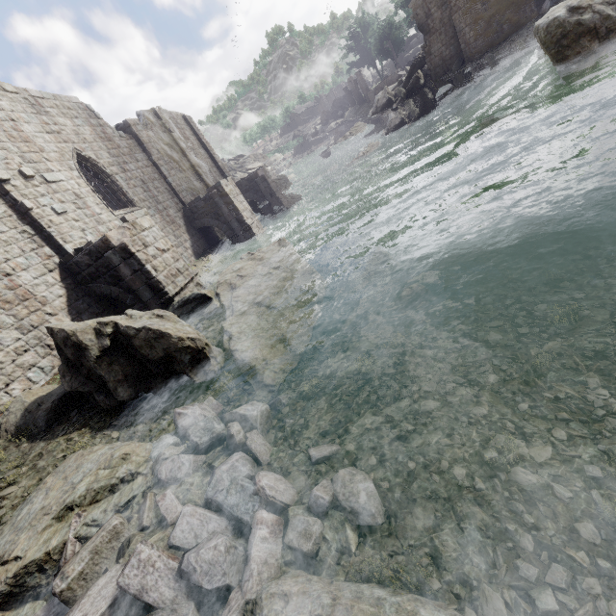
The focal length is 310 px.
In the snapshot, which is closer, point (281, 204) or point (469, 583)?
point (469, 583)

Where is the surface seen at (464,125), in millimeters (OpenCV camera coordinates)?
(9347, -10900, 18406)

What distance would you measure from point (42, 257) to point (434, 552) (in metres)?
13.6

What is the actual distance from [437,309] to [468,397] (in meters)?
2.27

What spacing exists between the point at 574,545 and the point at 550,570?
1.06 feet

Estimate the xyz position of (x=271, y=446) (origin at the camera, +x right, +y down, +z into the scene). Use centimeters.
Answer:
(-57, 216, 482)

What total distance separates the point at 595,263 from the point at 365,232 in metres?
7.50

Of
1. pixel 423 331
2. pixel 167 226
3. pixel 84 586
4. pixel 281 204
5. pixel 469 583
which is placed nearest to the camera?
pixel 469 583

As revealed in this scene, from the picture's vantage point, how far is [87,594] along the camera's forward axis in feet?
11.3

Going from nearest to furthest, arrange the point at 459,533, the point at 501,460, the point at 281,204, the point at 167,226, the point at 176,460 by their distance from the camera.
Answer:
1. the point at 459,533
2. the point at 501,460
3. the point at 176,460
4. the point at 167,226
5. the point at 281,204

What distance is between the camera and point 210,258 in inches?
690

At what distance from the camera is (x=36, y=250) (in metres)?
10.6

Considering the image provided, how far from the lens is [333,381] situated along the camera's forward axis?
5.57m

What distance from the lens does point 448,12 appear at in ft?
84.9

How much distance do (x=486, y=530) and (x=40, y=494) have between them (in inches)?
267

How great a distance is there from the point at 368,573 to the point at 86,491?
4318 mm

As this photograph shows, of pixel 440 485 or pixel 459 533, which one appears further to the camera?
pixel 440 485

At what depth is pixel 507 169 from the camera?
10.3 metres

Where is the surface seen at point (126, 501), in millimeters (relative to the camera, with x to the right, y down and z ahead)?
(-2715, 2902, 4609)

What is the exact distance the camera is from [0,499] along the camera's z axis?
5.54 m

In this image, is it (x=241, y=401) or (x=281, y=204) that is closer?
(x=241, y=401)

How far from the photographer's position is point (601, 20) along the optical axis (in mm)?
9461

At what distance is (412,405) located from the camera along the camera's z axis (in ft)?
14.7
